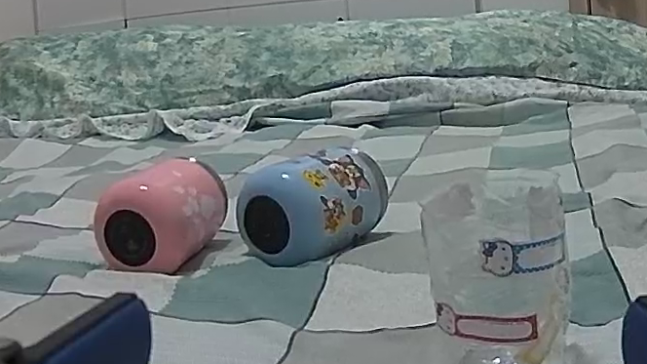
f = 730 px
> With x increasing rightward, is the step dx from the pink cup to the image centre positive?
yes
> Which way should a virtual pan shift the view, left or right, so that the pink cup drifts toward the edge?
right
